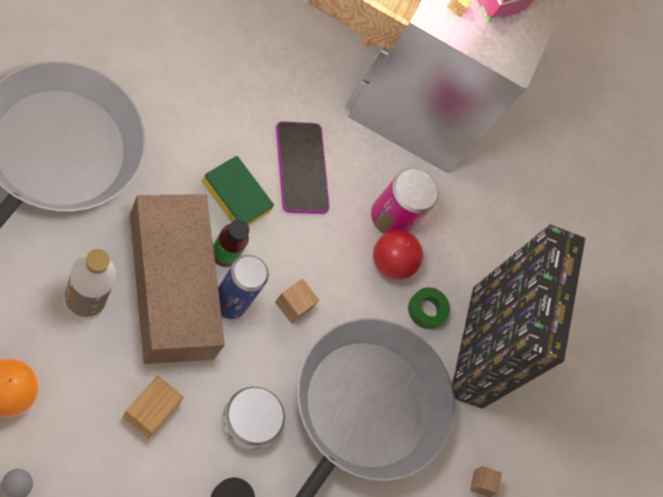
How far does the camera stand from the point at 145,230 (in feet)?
5.381

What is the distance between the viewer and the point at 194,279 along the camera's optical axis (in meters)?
1.635

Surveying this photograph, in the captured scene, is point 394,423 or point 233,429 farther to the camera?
point 394,423

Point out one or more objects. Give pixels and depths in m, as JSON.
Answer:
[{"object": "can", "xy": [404, 201], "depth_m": 1.739}, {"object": "pan", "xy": [65, 137], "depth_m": 1.732}]

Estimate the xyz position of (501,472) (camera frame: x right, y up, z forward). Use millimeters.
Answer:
(254, -335, 1748)

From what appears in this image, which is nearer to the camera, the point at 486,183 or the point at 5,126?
the point at 5,126

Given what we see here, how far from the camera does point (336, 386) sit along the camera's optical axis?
171.6 centimetres

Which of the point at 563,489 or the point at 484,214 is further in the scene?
the point at 484,214

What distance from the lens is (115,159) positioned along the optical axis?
174.3 centimetres

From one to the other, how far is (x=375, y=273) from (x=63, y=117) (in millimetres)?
527

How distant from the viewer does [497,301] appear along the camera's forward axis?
170.8cm

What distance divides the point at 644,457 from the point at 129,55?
3.340 feet

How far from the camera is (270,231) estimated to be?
177.9cm

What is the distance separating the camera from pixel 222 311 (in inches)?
66.35

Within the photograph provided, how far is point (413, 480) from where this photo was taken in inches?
67.03

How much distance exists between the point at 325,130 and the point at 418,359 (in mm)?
400

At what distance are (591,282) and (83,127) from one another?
2.779 ft

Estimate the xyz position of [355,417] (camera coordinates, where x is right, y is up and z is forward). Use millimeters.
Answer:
(36, -247, 1707)
